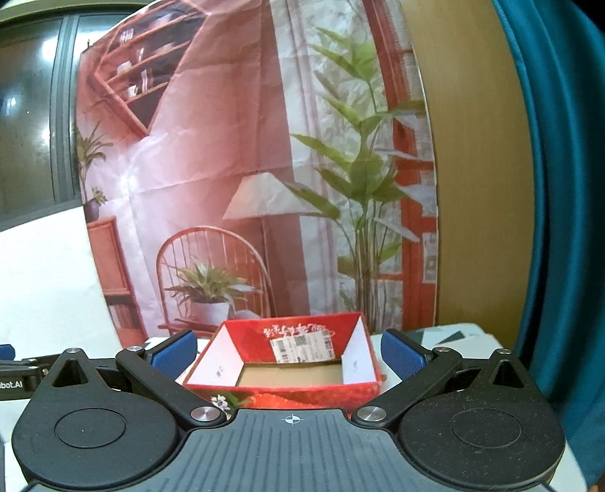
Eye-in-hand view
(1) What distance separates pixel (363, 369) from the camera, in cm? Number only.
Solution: 43.9
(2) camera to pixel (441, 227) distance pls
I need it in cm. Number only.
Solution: 71.3
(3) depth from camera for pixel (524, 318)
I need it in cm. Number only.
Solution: 53.2
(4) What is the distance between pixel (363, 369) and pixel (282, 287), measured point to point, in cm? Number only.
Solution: 45.8
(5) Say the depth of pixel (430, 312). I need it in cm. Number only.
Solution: 78.7
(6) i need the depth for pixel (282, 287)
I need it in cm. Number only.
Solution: 86.1
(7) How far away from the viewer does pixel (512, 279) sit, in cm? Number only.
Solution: 61.2
